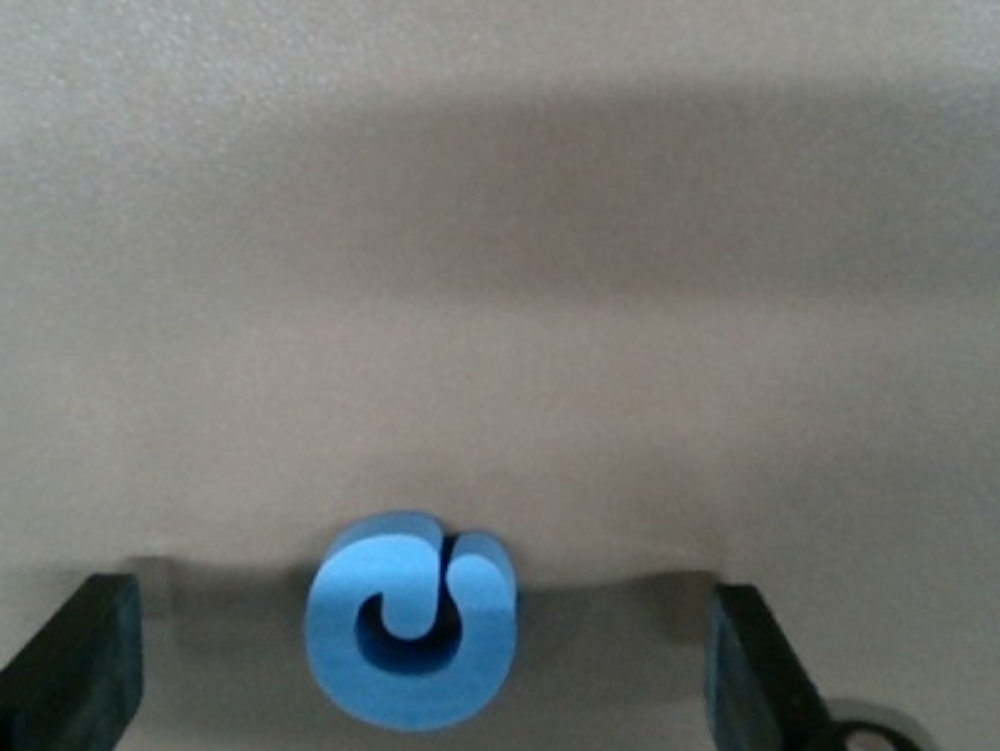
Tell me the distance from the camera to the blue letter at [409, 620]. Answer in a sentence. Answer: The camera depth at the blue letter at [409, 620] is 14.2cm.
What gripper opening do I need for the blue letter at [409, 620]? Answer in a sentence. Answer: The true width of the blue letter at [409, 620] is 3.1cm.
